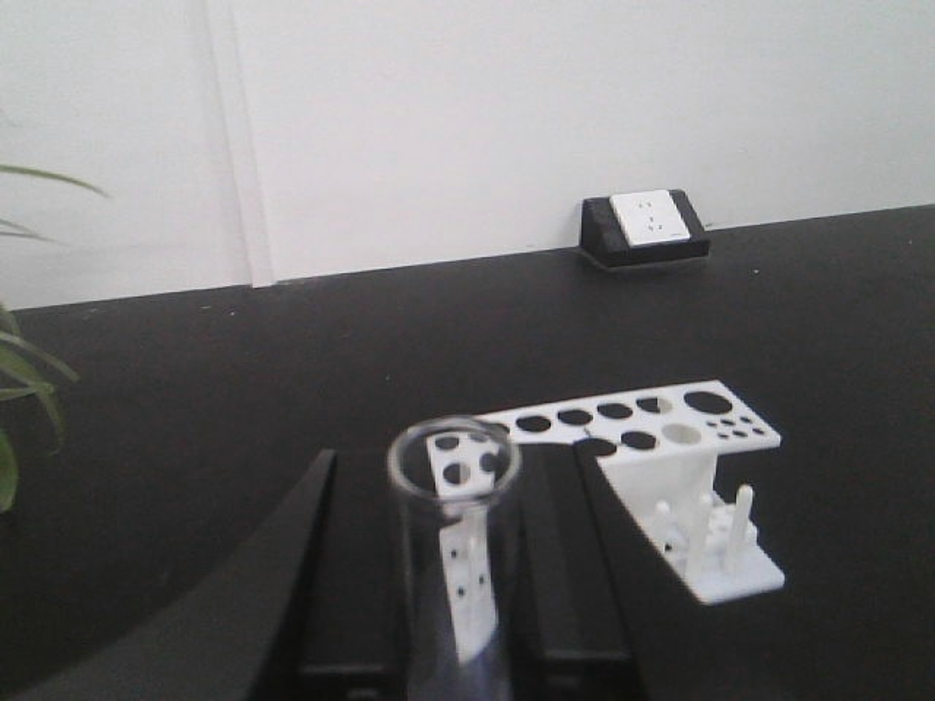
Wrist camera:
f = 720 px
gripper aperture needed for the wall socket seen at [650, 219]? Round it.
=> 9 centimetres
